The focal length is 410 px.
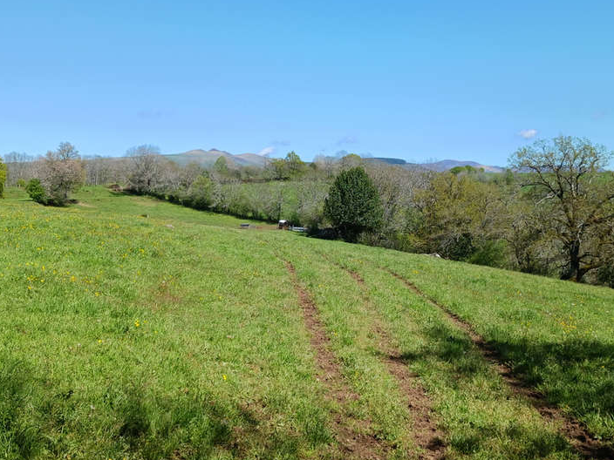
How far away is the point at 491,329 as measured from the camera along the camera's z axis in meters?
12.6

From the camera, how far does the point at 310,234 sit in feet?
234

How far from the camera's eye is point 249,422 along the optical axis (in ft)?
23.1

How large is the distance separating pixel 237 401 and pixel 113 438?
2.08m

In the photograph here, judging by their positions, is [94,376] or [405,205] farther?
[405,205]

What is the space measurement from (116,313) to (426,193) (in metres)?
50.9

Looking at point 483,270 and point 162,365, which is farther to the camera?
point 483,270

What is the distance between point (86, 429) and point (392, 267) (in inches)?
804

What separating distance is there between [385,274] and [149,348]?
48.7 ft

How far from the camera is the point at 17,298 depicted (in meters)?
10.7

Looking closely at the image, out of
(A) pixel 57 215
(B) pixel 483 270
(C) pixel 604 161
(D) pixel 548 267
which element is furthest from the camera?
(D) pixel 548 267

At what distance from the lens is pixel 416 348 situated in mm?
11275

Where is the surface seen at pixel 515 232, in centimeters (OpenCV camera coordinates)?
(2258, 25, 4275)

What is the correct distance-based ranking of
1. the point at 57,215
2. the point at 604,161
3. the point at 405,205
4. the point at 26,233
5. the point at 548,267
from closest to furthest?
the point at 26,233, the point at 57,215, the point at 604,161, the point at 548,267, the point at 405,205

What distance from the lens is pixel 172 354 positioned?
8983 mm

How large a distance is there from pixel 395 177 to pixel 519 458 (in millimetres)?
69564

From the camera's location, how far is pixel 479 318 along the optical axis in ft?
45.7

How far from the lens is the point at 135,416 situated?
21.1ft

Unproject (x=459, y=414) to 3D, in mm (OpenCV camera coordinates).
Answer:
(2874, 3415, 7795)

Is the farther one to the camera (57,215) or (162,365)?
(57,215)

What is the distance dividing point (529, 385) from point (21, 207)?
27992 mm

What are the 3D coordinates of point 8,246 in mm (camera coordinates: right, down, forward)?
(-9602, 471, 14750)

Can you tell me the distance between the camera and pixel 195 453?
19.8 feet
